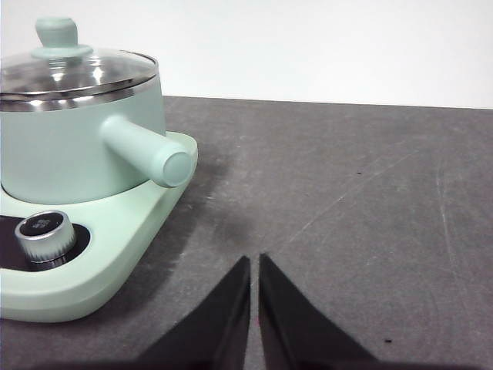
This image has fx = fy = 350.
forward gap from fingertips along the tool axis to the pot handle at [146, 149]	12.0 cm
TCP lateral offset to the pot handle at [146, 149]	Left 7.1 cm
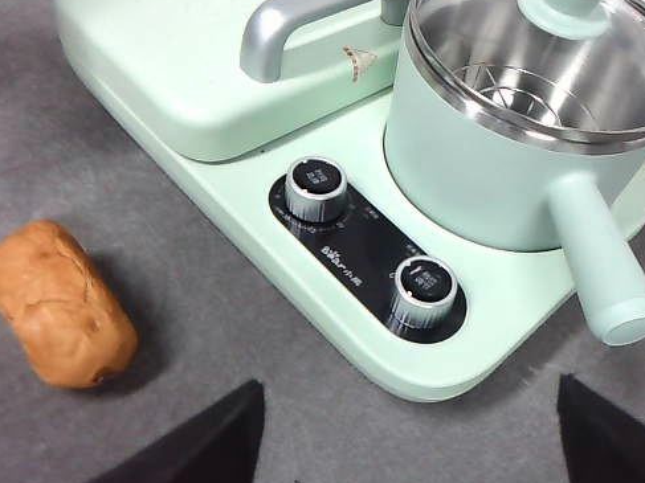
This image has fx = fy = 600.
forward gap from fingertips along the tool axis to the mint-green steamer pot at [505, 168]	19.0 cm
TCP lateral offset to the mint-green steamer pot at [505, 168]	Right 4.7 cm
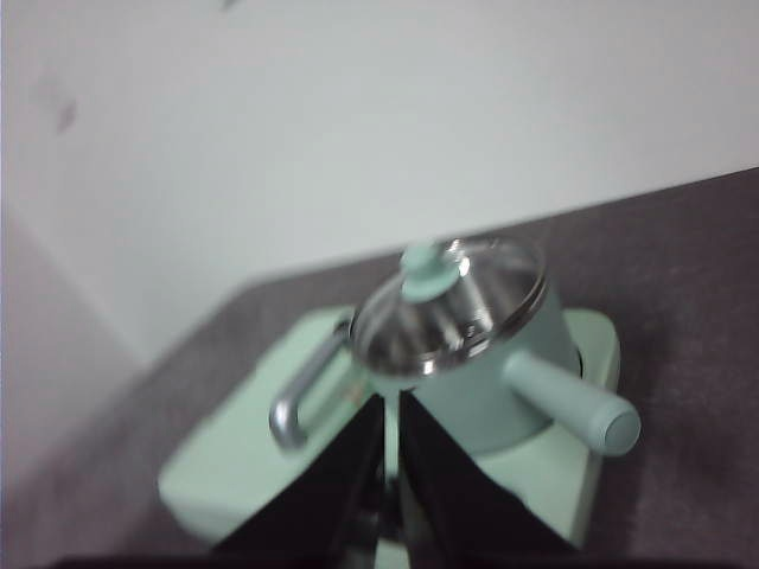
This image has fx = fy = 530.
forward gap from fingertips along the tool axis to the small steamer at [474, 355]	18.9 cm
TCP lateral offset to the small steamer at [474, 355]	Right 5.3 cm
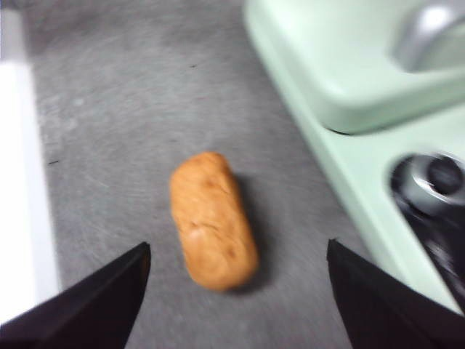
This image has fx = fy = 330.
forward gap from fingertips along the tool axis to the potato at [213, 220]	7.8 cm
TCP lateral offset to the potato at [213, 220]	Left 1.6 cm
